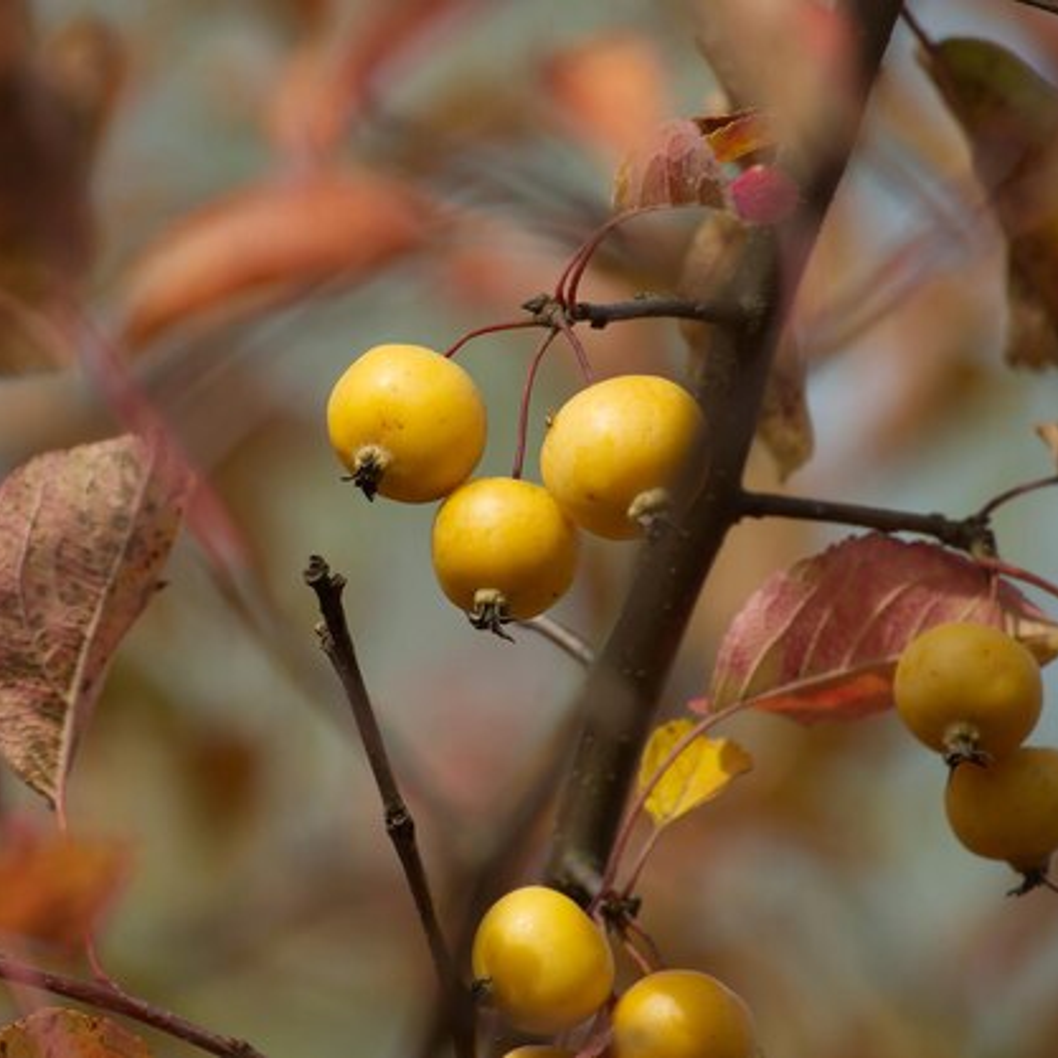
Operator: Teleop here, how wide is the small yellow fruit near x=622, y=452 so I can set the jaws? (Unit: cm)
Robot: 1.9 cm
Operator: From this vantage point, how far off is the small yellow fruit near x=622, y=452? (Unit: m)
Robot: 0.322 m
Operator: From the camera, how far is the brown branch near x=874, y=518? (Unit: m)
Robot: 0.345 m
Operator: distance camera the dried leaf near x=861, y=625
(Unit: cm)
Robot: 35.5 cm
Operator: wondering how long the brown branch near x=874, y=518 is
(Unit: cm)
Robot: 3.1 cm
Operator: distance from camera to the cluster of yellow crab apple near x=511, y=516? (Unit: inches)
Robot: 12.9 in
